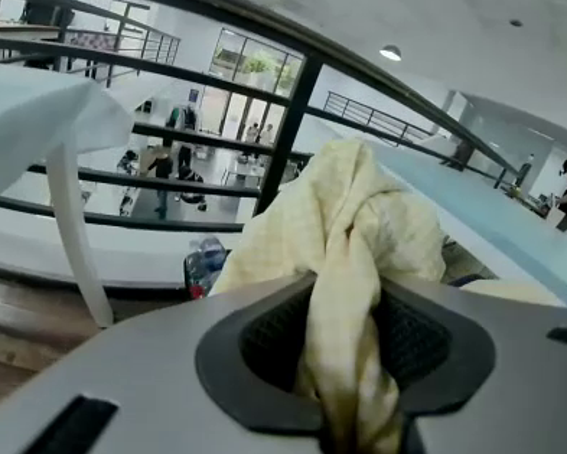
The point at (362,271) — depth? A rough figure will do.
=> Approx. 0.1 m.
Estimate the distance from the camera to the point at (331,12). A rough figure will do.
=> Approx. 4.1 m.
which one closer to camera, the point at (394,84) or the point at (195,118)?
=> The point at (394,84).
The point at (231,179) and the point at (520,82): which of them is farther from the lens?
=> The point at (231,179).
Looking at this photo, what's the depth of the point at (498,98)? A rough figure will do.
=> Approx. 2.4 m.
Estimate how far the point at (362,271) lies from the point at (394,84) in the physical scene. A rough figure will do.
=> Approx. 0.8 m.
